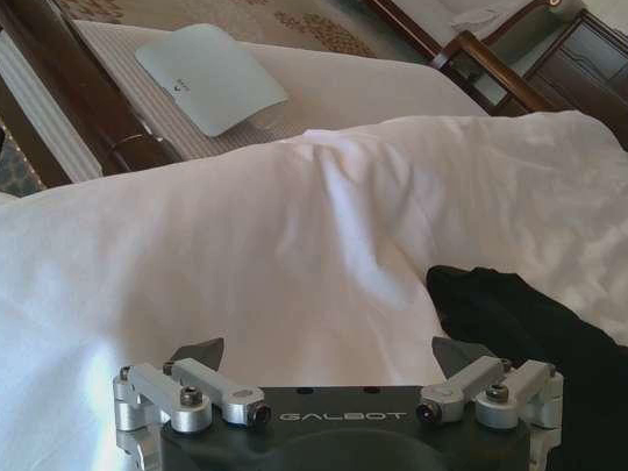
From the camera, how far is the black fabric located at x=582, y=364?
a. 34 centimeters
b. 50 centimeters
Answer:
a
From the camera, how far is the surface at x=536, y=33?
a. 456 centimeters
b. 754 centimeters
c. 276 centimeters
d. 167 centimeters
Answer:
c
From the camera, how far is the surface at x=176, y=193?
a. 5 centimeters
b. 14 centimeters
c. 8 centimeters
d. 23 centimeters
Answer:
d
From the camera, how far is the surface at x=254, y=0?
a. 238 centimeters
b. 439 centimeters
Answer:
a
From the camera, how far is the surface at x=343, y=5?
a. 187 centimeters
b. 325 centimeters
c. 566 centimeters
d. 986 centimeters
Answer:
b
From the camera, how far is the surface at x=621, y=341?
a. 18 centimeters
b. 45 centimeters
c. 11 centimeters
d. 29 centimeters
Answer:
b
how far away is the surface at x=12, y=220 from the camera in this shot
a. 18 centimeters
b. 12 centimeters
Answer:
a
